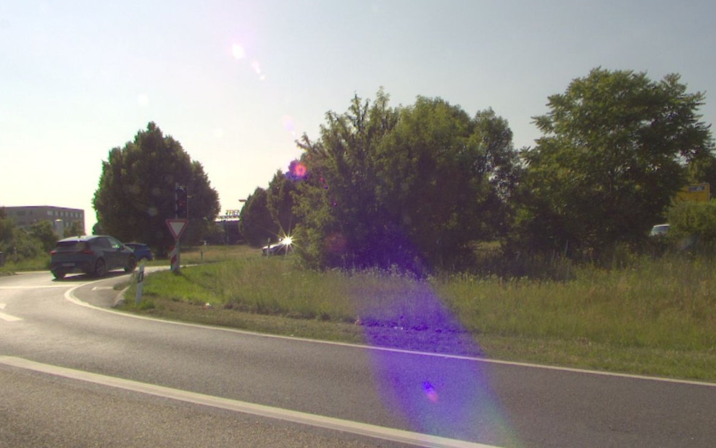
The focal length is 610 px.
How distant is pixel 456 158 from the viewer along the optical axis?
22.5 m

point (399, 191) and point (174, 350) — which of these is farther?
point (399, 191)

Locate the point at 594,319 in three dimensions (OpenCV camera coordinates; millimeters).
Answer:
(4168, 1618, 10691)

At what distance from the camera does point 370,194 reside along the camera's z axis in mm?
24071

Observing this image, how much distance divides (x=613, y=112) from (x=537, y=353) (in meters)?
24.2

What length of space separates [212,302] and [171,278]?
18.8ft

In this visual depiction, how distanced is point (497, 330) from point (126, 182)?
41257mm

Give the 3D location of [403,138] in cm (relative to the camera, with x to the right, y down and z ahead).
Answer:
(169, -306, 2256)

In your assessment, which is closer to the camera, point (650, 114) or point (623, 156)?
point (623, 156)

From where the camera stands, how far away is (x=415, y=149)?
22791 millimetres

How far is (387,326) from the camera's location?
11.4 m

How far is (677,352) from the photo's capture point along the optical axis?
342 inches

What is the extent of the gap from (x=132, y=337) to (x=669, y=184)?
88.6 ft

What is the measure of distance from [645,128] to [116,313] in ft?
81.5

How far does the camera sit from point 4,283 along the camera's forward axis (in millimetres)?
20774

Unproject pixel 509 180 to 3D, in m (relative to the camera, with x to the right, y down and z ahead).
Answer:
(7.48, -2.04, 29.92)

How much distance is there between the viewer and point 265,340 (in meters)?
9.62

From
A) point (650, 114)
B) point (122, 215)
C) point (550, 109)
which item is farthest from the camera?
point (122, 215)

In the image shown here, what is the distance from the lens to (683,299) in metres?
11.7

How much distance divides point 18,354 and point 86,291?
9.84 meters

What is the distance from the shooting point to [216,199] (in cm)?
4918

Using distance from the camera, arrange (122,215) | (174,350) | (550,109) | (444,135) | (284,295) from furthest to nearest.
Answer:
(122,215) > (550,109) > (444,135) > (284,295) > (174,350)

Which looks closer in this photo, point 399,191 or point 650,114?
point 399,191
